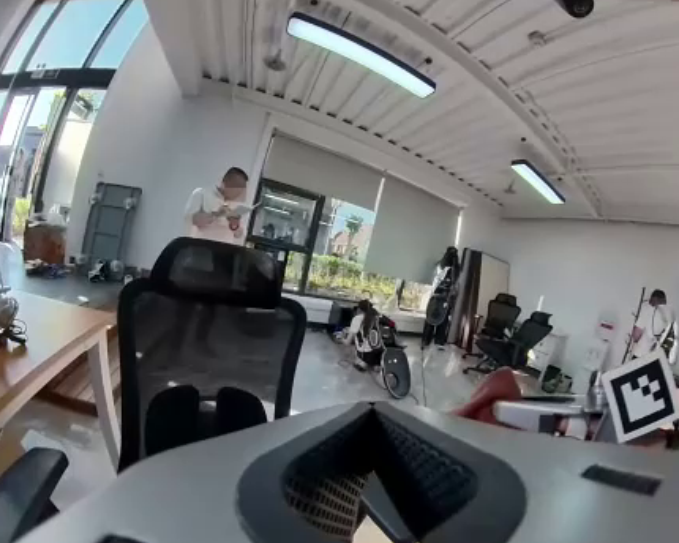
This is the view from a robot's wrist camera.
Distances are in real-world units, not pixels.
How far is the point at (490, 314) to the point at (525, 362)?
1.12 metres
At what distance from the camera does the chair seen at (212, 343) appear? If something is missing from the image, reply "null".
0.62 metres
